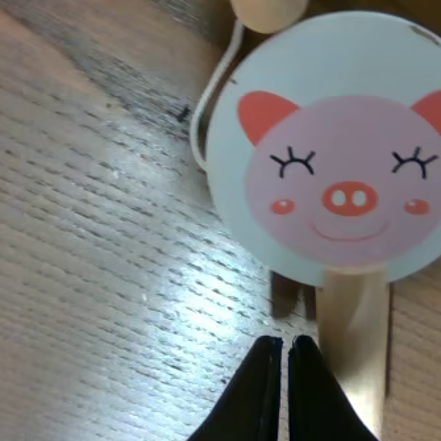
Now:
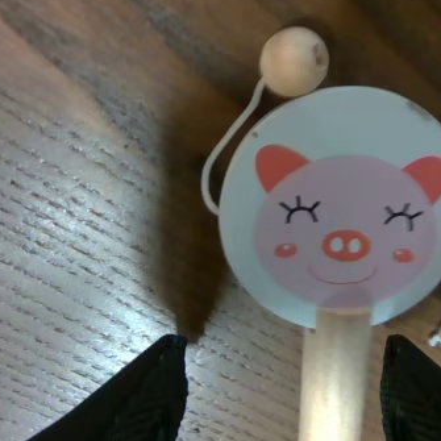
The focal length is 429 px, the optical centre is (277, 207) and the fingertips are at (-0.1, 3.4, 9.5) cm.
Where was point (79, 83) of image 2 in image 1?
[50, 41]
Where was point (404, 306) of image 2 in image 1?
[423, 261]
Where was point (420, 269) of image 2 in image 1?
[438, 220]
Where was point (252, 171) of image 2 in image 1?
[235, 123]
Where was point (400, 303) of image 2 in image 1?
[418, 258]
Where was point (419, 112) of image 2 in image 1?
[426, 36]
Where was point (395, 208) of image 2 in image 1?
[404, 154]
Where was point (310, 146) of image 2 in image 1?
[297, 90]
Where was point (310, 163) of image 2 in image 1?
[299, 110]
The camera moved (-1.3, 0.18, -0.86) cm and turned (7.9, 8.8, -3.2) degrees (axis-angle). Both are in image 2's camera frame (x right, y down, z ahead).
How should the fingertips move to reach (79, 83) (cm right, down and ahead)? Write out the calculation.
In image 1: (50, 41)
Lens distortion: small
Corrected for the turn = (50, 41) rotated by (-7.9, -8.8, 3.2) degrees = (-20, 79)
Shift in x = -20 - 79 = -99 px
Pixels from centre = -20 - 277 = -297 px
Depth = (focal length × move right - pixels from centre × move ahead) / shift = (429 × (-1.3) - (-297) × (-0.86)) / (-99) = (-557.7 - 255.42) / (-99) = -813.12 / (-99) = 8.2 cm
Right of the camera = (x - centre x) × depth / focal length = (79 - 277) × 8.2 / 429 = -3.8 cm
Down from the camera = (y - centre y) × depth / focal length = (83 - 207) × 8.2 / 429 = -2.4 cm
From the fingertips = (right, down, depth) - fingertips = (-3.8, -2.4, 8.2) - (-0.1, 3.4, 9.5) = (-3.7, -5.8, -1.3) cm
Between the fingers? no
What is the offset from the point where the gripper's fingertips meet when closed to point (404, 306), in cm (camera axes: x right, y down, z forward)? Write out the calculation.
In image 1: (423, 261)
Lens distortion: small
Corrected for the turn = (423, 261) rotated by (-7.9, -8.8, 3.2) degrees = (351, 326)
Shift in x = 351 - 404 = -53 px
Pixels from centre = 351 - 277 = 74 px
Depth = (focal length × move right - pixels from centre × move ahead) / shift = (429 × (-1.3) - 74 × (-0.86)) / (-53) = (-557.7 - (-63.64)) / (-53) = -494.06 / (-53) = 9.3 cm
Right of the camera = (x - centre x) × depth / focal length = (404 - 277) × 9.3 / 429 = 2.8 cm
Down from the camera = (y - centre y) × depth / focal length = (306 - 207) × 9.3 / 429 = 2.1 cm
From the fingertips = (right, down, depth) - fingertips = (2.8, 2.1, 9.3) - (-0.1, 3.4, 9.5) = (2.9, -1.3, -0.2) cm
Between the fingers? maybe
